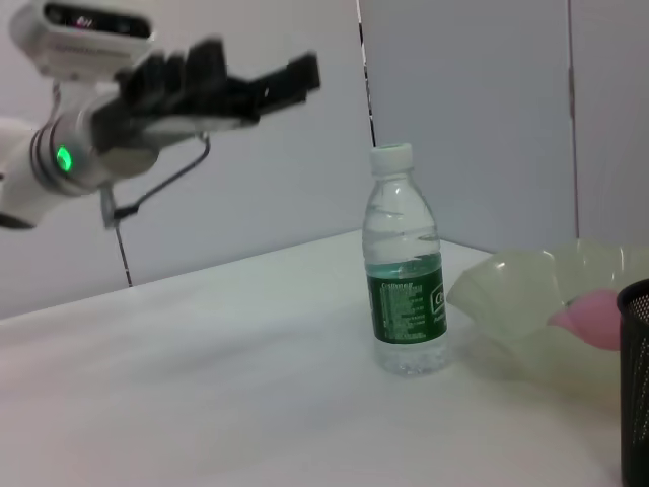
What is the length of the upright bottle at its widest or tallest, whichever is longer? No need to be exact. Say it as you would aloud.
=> eighteen centimetres
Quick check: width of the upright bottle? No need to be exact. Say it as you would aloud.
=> six centimetres
